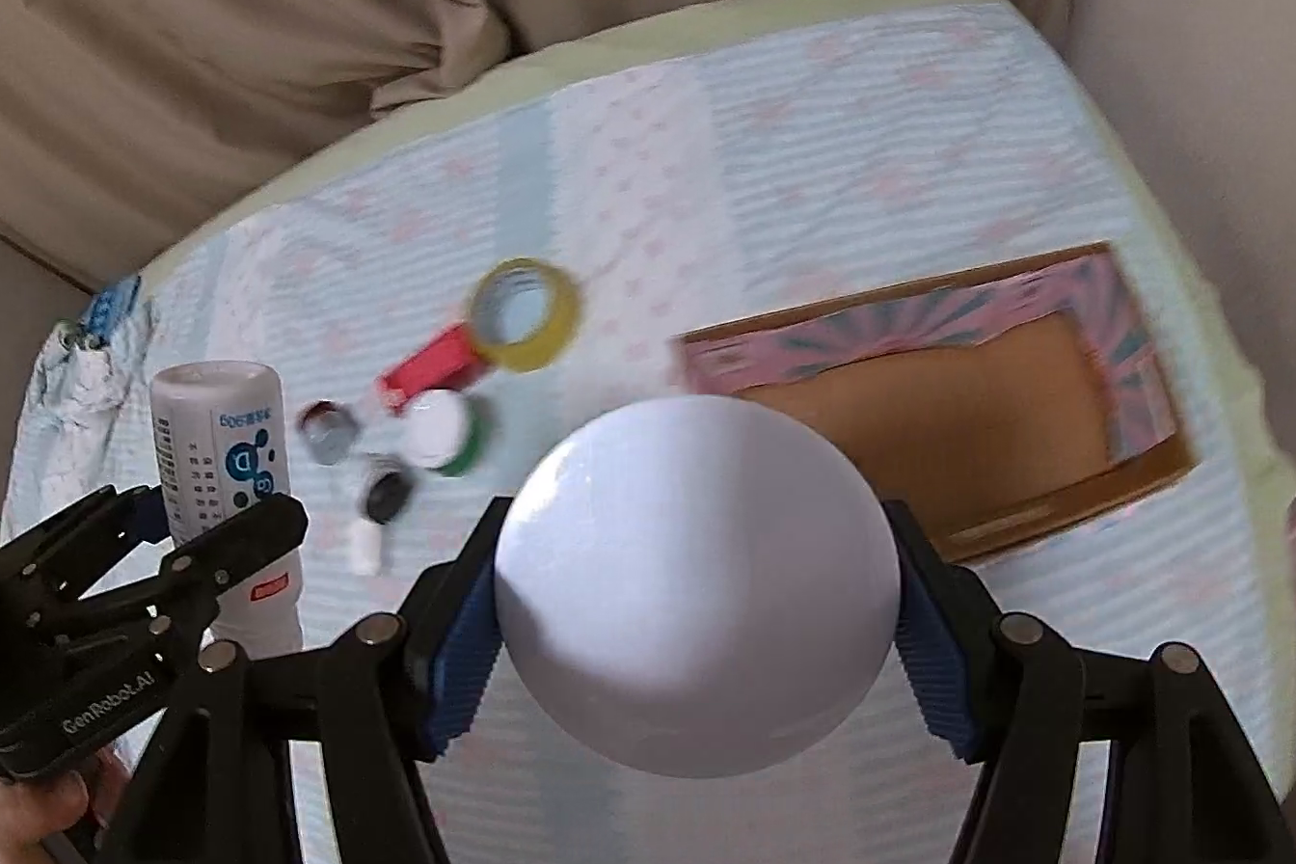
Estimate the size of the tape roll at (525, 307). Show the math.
Real size ≈ 10.0 cm
Opposite edges: (505, 369), (541, 262)
Apparent size = √((541 - 505)² + (369 - 262)²) = 113 px
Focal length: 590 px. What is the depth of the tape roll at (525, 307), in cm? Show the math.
Depth = focal length × real size / apparent size = 590 × 10.0 / 113 = 52.2 cm
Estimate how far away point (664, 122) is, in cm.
57.6
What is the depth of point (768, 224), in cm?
50.8
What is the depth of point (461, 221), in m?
0.595
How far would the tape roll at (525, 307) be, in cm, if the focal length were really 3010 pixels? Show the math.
Depth = focal length × real size / apparent size = 3010 × 10.0 / 113 = 266.4 cm
